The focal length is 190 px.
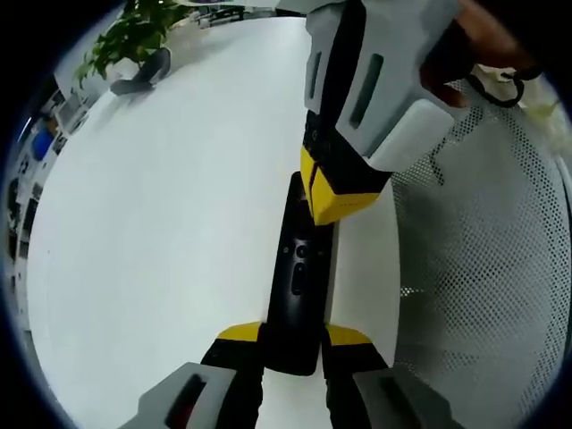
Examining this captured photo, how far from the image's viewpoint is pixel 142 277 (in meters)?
0.13

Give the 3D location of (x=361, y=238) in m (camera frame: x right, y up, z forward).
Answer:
(0.053, -0.008, 0.143)

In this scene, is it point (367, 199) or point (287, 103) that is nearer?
point (367, 199)

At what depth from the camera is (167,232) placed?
0.470ft

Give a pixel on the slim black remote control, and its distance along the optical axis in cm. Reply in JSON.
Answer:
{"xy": [298, 281], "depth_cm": 12.2}

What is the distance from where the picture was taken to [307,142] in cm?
9.3

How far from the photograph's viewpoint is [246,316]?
12.6 centimetres

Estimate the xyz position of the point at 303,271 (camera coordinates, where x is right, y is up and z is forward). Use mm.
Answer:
(6, -28, 124)

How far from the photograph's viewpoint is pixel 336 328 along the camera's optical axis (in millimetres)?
93

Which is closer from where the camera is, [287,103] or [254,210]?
[254,210]

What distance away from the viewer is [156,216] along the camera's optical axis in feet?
0.48

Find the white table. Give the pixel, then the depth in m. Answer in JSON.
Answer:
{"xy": [161, 223], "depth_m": 0.146}

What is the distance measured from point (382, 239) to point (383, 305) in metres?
0.05

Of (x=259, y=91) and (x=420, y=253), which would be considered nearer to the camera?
(x=420, y=253)

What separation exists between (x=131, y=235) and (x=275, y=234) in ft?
0.50

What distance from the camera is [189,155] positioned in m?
0.17

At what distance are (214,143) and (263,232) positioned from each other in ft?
0.38

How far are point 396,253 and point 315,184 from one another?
0.318 feet

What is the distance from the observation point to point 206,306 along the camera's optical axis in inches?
4.99
